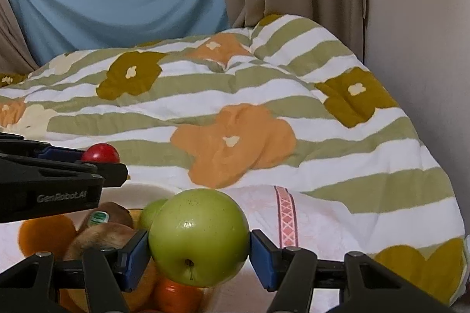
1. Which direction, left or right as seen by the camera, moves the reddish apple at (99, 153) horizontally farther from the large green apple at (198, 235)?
left
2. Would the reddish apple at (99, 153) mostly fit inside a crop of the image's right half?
no
